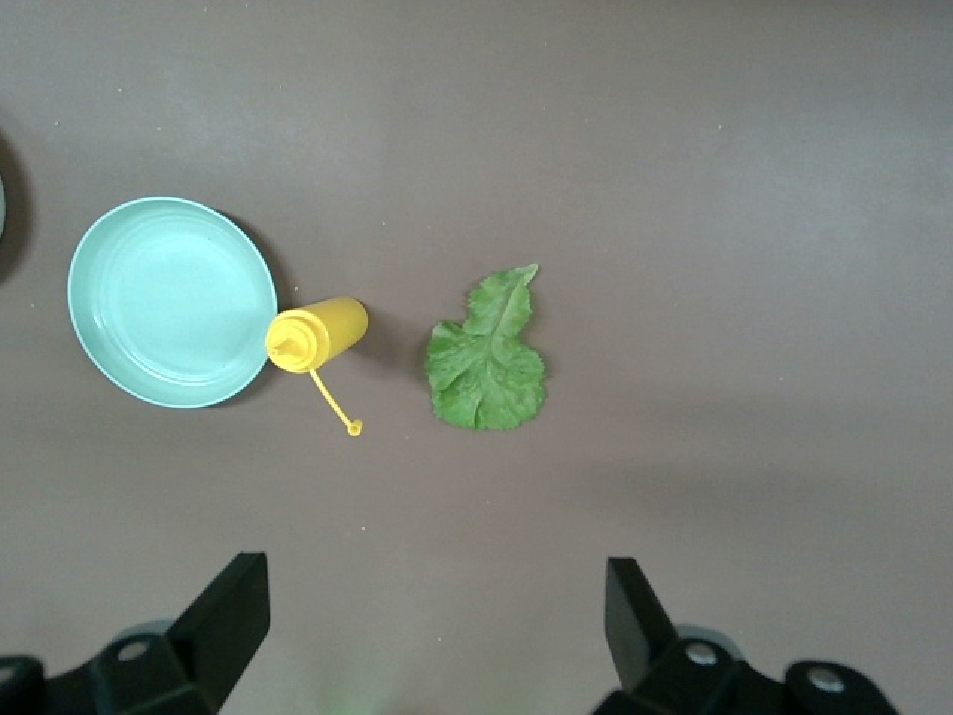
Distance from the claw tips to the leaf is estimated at 40 cm.
